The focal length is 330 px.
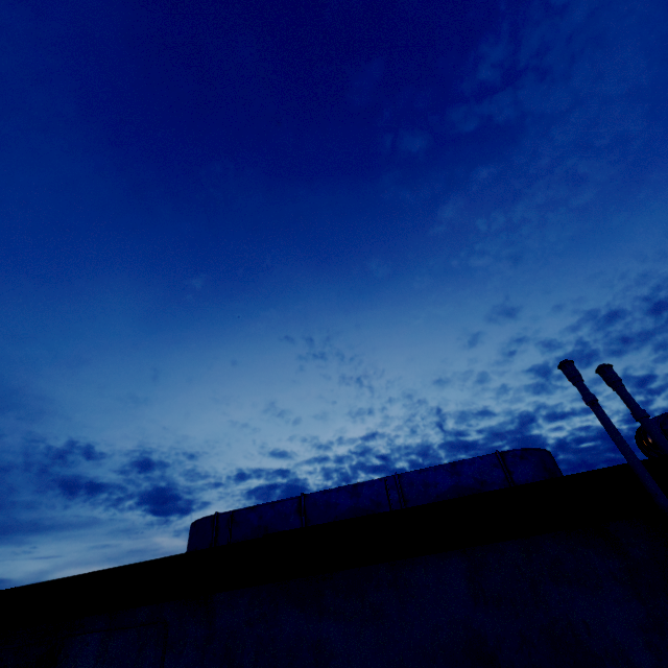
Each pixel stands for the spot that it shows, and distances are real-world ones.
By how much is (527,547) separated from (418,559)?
2.10 feet

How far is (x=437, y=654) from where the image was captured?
5.89ft

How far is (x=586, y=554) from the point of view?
1865 mm

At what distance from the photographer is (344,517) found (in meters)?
3.26

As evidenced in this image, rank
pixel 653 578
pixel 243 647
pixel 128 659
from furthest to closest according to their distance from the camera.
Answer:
pixel 128 659 > pixel 243 647 > pixel 653 578

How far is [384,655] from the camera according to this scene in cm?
185

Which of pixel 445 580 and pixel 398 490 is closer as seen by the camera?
pixel 445 580

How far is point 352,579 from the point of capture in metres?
2.10

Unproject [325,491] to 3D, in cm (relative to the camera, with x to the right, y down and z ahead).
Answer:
(-9, 163, 346)

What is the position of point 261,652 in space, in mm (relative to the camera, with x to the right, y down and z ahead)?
(-437, 1922, 2014)

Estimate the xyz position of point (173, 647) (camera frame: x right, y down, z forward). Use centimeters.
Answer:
(-104, 203, 216)

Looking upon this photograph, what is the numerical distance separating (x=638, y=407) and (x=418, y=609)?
6.03 ft

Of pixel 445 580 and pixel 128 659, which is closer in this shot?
pixel 445 580

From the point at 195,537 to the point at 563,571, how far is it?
3.39m

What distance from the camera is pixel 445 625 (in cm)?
185

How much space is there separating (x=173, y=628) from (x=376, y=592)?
1.39 metres

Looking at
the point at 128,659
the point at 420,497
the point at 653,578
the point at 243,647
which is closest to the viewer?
the point at 653,578

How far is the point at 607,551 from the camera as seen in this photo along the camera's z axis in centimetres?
185

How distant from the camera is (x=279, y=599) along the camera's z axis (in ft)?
7.06

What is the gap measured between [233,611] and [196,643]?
0.28 meters

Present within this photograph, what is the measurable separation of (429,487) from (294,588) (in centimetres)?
157

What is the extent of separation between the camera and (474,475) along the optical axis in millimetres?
3156

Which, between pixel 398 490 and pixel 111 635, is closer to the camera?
pixel 111 635
